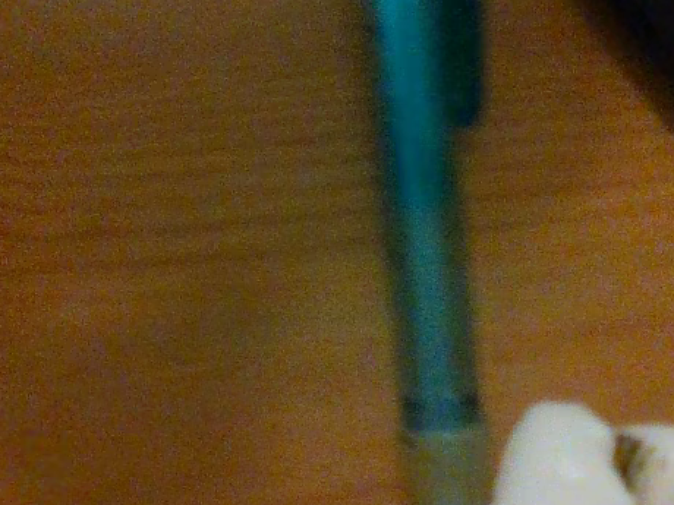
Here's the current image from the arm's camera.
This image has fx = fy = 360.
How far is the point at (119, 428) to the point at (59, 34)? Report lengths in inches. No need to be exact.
Approx. 3 in

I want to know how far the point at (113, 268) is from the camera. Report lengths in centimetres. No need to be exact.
Approx. 7 cm

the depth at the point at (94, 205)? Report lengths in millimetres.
Approx. 71 mm

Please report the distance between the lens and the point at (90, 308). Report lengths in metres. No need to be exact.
Approx. 0.07 m

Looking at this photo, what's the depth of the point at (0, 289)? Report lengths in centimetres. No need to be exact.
Approx. 7 cm

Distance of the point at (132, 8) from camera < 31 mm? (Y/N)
N

